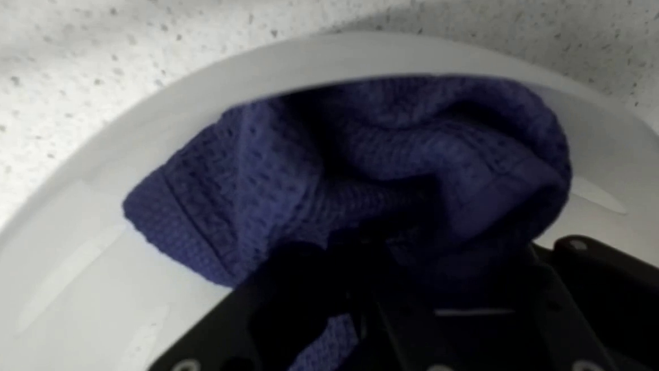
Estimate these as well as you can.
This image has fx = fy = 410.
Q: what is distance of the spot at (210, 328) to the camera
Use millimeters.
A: approx. 92 mm
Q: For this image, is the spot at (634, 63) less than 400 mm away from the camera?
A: yes
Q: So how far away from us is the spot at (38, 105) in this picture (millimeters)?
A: approx. 147 mm
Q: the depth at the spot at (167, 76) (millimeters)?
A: approx. 147 mm
